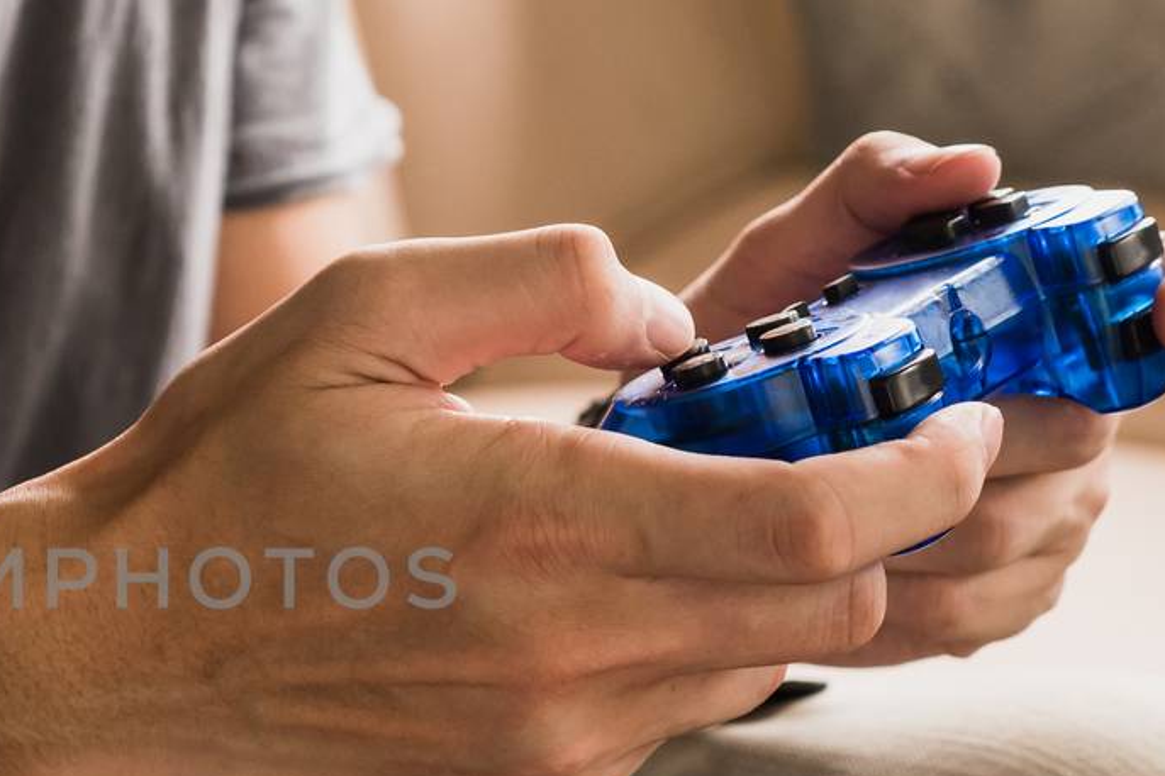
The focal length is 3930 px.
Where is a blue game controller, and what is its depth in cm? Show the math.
Location: (931, 334)
Edges: (606, 427), (1159, 265)
Size in pixels = sqrt((1159 - 606)^2 + (427 - 265)^2) = 576 px
Physical size ≈ 11.5 cm
Distance = focal length * physical size / size in pixels = 3930 * 11.5 / 576 = 78.5 cm
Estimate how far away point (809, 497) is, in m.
0.70
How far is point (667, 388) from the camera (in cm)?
75.6
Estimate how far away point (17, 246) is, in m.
1.00
